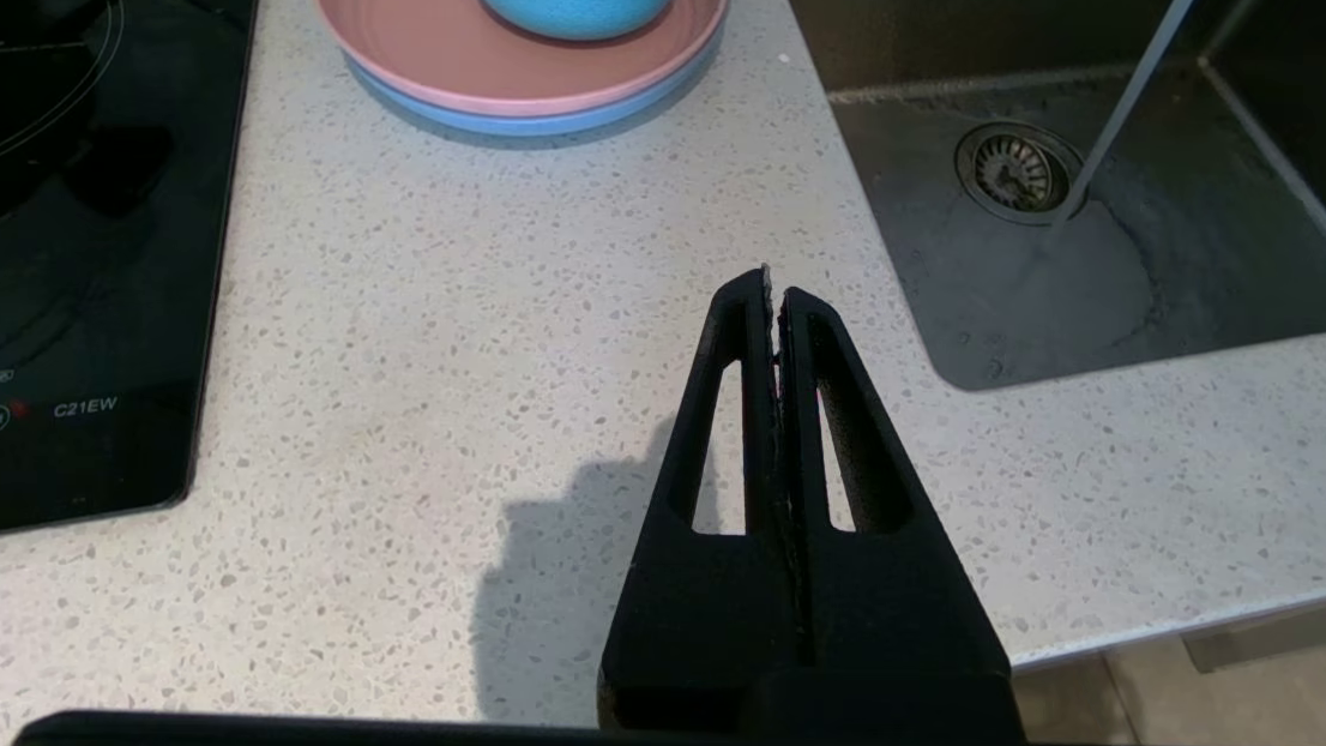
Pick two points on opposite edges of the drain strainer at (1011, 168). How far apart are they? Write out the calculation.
Real size ≈ 9.6 cm
Opposite edges: (960, 145), (1067, 194)
Size in pixels = √((1067 - 960)² + (194 - 145)²) = 118 px
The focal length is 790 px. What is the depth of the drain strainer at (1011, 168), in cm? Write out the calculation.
Depth = focal length × real size / size in pixels = 790 × 9.6 / 118 = 64.3 cm
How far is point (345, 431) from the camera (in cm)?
26.2
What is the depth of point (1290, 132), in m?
0.658
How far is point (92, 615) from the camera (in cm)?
22.7
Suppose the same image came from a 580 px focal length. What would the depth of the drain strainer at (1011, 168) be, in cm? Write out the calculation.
Depth = focal length × real size / size in pixels = 580 × 9.6 / 118 = 47.2 cm
